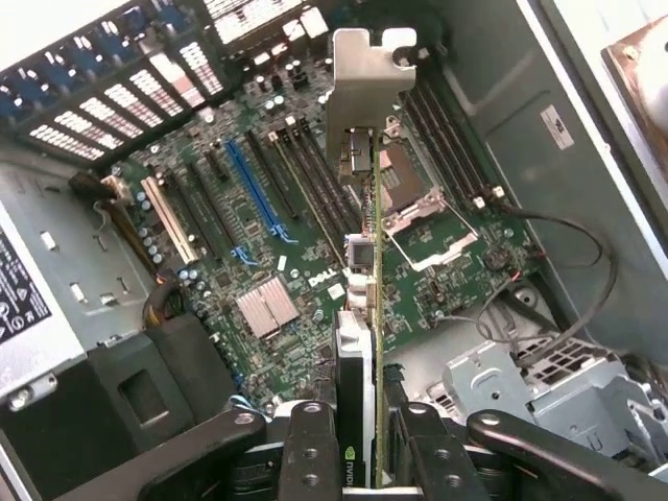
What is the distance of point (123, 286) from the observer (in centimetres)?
32.8

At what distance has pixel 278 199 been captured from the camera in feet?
1.259

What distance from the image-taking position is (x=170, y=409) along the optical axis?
0.258 m

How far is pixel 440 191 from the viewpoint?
0.384 meters

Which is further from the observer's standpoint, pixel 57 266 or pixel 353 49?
pixel 57 266

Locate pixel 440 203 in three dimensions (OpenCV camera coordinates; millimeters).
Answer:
(98, -48, 373)

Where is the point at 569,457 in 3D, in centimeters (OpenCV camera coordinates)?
(4.9, 4.2, 8.4)

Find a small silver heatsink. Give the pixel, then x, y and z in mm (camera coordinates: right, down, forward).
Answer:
[266,307], at (-61, 47, 378)

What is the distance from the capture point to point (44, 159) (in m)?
0.308

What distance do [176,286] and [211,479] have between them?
0.261m

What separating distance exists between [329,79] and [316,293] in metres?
0.201

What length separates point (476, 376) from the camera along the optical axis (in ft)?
1.006

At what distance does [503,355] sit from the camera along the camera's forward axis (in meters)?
0.307

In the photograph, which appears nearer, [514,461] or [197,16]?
[514,461]

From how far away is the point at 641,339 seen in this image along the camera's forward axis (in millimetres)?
310

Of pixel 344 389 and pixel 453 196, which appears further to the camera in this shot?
pixel 453 196

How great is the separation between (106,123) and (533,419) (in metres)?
0.404

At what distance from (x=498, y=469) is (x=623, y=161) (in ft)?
0.736

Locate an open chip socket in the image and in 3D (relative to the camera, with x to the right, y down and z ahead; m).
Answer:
(401, 180), at (0.064, -0.071, 0.384)
